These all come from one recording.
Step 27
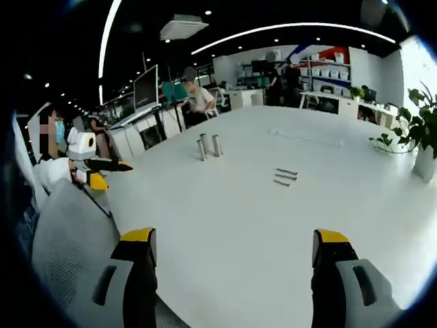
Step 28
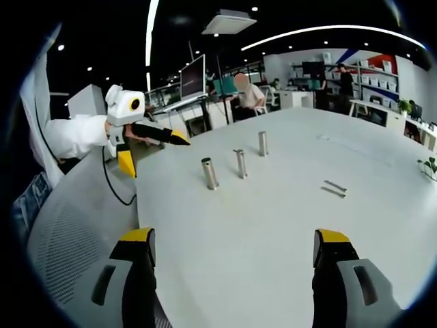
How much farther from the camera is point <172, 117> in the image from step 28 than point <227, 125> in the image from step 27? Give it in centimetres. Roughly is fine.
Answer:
63 centimeters
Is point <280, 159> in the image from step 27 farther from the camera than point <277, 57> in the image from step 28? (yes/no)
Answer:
no
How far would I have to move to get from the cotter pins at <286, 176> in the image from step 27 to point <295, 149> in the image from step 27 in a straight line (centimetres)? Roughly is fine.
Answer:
12 centimeters
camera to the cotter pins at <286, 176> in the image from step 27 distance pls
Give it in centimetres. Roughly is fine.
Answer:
28 centimeters
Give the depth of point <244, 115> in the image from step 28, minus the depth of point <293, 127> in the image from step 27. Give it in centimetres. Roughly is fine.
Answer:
186 centimeters
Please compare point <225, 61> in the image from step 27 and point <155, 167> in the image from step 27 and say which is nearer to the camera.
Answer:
point <155, 167> in the image from step 27
